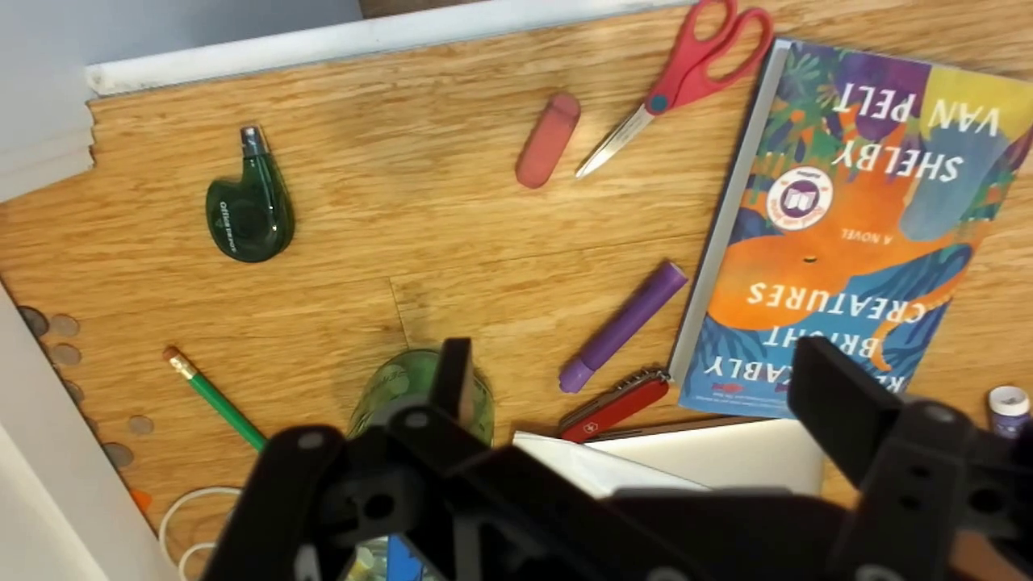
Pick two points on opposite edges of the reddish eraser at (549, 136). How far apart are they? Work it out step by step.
True size ≈ 6.1 cm
Endpoints: (525, 186), (571, 94)
Apparent size = sqrt((571 - 525)^2 + (186 - 94)^2) = 103 px
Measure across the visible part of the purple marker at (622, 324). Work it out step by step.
True size ≈ 11.8 cm
Endpoints: (560, 388), (678, 269)
Apparent size = sqrt((678 - 560)^2 + (388 - 269)^2) = 168 px
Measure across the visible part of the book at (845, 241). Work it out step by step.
True size ≈ 15.7 cm
Endpoints: (721, 200), (960, 279)
Apparent size = sqrt((960 - 721)^2 + (279 - 200)^2) = 252 px
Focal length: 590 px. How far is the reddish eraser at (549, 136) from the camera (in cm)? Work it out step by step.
Distance from the camera = focal length * true size / apparent size = 590 * 6.1 / 103 = 34.9 cm
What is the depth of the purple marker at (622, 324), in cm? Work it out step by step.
Distance from the camera = focal length * true size / apparent size = 590 * 11.8 / 168 = 41.4 cm
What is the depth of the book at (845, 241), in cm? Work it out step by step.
Distance from the camera = focal length * true size / apparent size = 590 * 15.7 / 252 = 36.8 cm
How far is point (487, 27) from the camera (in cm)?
35.0
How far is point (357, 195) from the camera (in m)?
0.38
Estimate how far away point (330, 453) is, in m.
0.10
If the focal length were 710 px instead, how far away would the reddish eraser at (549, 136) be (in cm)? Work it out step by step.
Distance from the camera = focal length * true size / apparent size = 710 * 6.1 / 103 = 42.0 cm
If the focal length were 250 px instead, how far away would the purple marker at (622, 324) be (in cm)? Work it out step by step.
Distance from the camera = focal length * true size / apparent size = 250 * 11.8 / 168 = 17.6 cm
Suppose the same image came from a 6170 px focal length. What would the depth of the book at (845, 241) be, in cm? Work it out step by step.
Distance from the camera = focal length * true size / apparent size = 6170 * 15.7 / 252 = 384.4 cm
